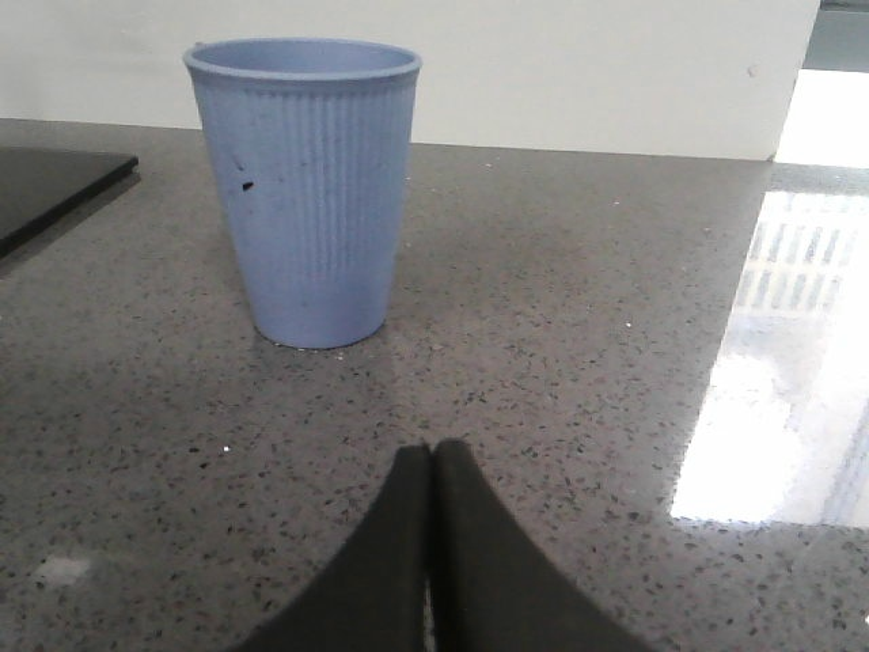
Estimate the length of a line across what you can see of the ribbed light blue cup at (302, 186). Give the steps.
Actual size ≈ 12.8 cm
Endpoints: (302, 38), (302, 348)
Size in pixels = 348 - 38 = 310 px
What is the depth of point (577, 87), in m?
0.529
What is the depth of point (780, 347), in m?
0.288
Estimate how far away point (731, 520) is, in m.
0.199
